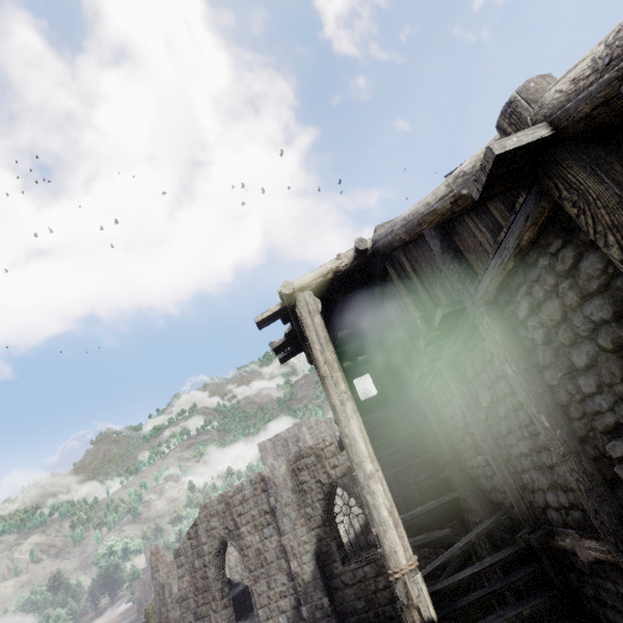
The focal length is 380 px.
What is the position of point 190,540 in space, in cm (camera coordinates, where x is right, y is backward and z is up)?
(-613, -2049, -1170)

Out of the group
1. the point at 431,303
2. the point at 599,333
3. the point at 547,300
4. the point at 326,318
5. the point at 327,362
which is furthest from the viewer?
the point at 326,318

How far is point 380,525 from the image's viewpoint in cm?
603

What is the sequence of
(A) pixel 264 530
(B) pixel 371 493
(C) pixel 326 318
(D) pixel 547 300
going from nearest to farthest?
(D) pixel 547 300
(B) pixel 371 493
(C) pixel 326 318
(A) pixel 264 530

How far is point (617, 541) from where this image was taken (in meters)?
3.51

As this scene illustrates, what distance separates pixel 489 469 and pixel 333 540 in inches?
490

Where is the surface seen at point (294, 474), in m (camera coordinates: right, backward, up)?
(-0.74, -18.42, -7.65)

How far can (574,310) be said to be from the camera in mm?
3215

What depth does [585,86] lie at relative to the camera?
2230 millimetres

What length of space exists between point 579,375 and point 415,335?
190 inches

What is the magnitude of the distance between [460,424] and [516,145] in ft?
19.7

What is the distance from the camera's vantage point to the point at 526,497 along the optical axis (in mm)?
5604

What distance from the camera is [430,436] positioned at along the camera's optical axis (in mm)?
9725

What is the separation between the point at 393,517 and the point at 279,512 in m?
13.6

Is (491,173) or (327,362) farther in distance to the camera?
(327,362)

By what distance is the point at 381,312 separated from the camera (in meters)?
10.2

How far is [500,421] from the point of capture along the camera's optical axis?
5640 millimetres

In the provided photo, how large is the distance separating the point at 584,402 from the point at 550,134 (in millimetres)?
2479

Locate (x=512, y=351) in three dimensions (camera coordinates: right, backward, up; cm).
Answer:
(234, -432, -46)

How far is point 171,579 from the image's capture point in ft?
86.4

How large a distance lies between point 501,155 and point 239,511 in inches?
814

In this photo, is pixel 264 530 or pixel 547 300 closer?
pixel 547 300

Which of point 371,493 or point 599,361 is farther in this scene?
point 371,493
